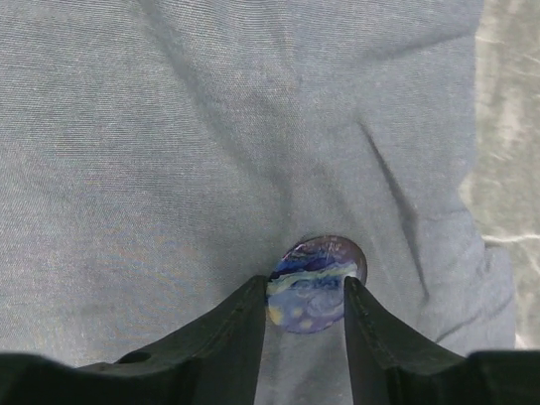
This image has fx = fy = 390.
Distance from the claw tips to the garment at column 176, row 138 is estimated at 6.8 cm.
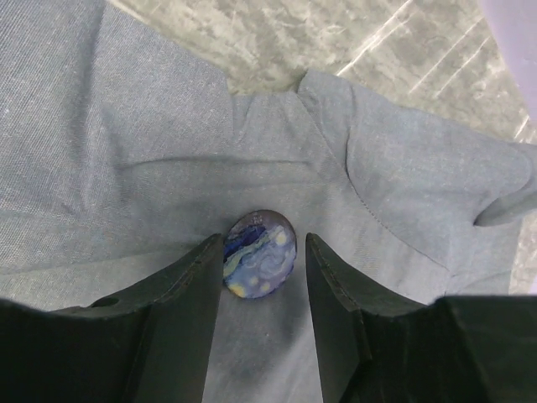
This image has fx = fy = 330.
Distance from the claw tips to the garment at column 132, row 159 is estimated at 6.4 cm.
